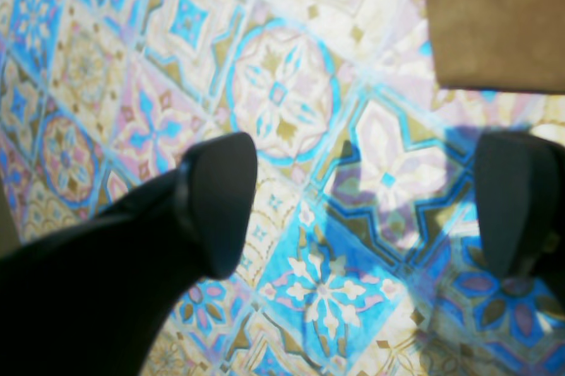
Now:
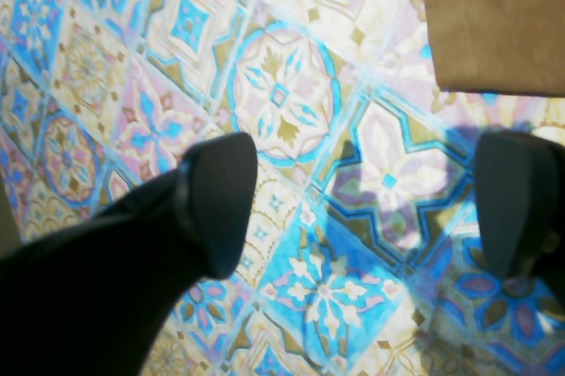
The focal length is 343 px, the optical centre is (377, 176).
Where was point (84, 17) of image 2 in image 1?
[83, 15]
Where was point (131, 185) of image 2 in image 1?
[130, 185]
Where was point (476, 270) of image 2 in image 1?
[475, 269]
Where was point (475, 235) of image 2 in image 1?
[473, 234]
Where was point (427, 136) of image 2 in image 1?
[425, 134]
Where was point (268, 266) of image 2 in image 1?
[267, 266]
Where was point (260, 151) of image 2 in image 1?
[259, 150]
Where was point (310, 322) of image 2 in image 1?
[310, 321]
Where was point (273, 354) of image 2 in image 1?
[272, 355]
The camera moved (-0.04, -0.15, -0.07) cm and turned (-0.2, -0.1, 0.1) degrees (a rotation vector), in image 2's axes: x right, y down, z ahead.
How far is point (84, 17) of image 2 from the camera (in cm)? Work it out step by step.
Match in image 1: (83, 15)
Lens distortion: small
With the camera's turn undone = (83, 15) rotated by (0.2, 0.1, -0.1) degrees = (83, 14)
Disparity in y = 14 - 17 = -3 px, too small to triangulate
Estimated depth ≈ 28.3 cm
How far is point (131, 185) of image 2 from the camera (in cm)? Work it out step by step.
Match in image 1: (130, 185)
Lens distortion: small
With the camera's turn undone = (130, 185) rotated by (0.2, 0.1, -0.1) degrees = (131, 184)
Disparity in y = 184 - 185 = -1 px, too small to triangulate
Estimated depth ≈ 29.5 cm
